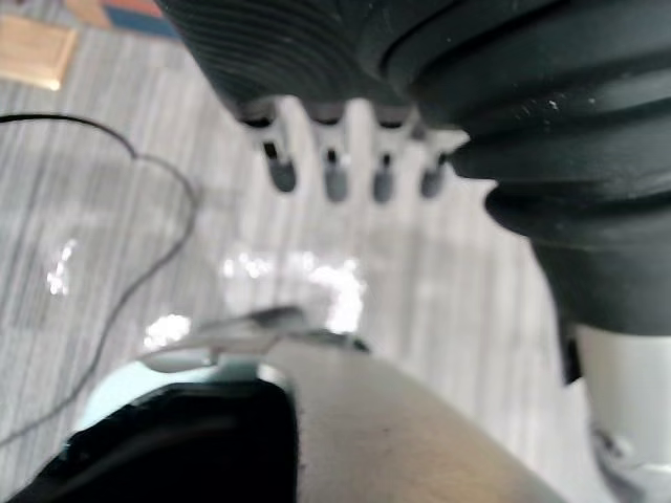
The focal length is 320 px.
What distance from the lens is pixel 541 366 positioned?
72.8 cm

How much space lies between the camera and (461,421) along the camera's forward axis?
151 millimetres

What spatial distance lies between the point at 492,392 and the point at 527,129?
746 millimetres

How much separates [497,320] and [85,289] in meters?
0.76

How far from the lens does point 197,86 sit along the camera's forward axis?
1.756ft

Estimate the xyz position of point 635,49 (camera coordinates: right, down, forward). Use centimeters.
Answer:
(4.1, -3.0, 4.4)

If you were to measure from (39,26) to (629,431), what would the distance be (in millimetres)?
802

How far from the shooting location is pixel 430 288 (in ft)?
2.13

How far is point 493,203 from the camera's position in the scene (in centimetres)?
8.5

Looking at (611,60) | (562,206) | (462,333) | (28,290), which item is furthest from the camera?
(462,333)

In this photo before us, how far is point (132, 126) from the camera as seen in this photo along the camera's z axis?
0.50 m

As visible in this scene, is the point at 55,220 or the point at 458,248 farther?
the point at 458,248

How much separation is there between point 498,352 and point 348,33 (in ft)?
2.46

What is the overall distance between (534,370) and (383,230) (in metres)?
0.48

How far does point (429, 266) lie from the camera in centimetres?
65.1

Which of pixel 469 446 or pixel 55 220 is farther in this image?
pixel 55 220

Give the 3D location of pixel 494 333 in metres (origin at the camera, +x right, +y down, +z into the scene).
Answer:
(0.324, 0.159, 0.692)

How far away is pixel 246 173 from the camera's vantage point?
551mm

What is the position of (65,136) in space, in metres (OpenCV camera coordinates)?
(-0.419, -0.186, 0.477)

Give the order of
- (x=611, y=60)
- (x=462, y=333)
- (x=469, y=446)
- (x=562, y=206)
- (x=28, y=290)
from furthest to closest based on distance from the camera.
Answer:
(x=462, y=333) → (x=28, y=290) → (x=469, y=446) → (x=562, y=206) → (x=611, y=60)

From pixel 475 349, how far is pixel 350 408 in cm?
62.3

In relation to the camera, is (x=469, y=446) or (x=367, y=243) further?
(x=367, y=243)

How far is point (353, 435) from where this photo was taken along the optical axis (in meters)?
0.11
